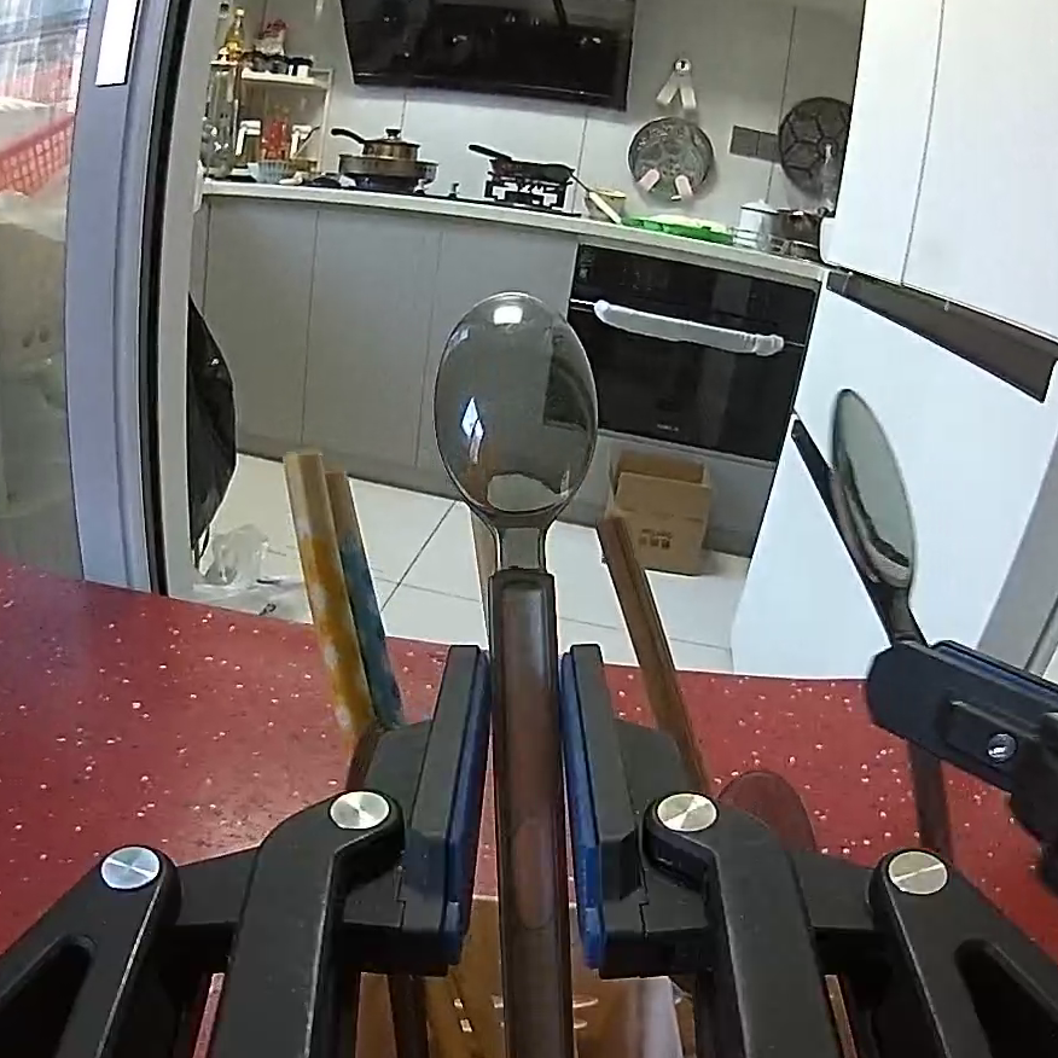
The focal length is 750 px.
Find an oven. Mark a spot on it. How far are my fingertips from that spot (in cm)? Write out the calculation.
Where the fingertips would meet: at (525, 671), depth ≈ 13.1 cm
Oven: at (696, 355), depth ≈ 177.2 cm
Forward = object depth - fingertip depth = 177.2 - 13.1 = 164.1 cm
Right of the fingertips ≈ 41.2 cm
Down from the fingertips ≈ -33.1 cm
Straight-line distance = √(forward² + right² + down²) = √(164.1² + 41.2² + (-33.1)²) = 172.4 cm
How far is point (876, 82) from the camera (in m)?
0.979
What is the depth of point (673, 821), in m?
0.077
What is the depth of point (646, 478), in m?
1.719
